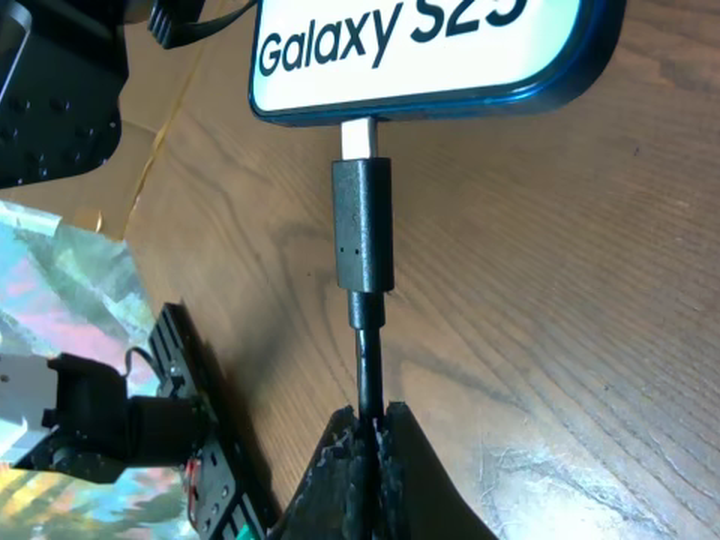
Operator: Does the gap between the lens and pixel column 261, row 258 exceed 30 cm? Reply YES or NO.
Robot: YES
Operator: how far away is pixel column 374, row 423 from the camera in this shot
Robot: 8.7 cm
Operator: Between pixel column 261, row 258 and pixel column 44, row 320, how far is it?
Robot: 66.0 cm
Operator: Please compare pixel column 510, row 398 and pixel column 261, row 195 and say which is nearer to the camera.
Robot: pixel column 510, row 398
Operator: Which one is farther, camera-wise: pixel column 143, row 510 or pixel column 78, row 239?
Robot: pixel column 143, row 510
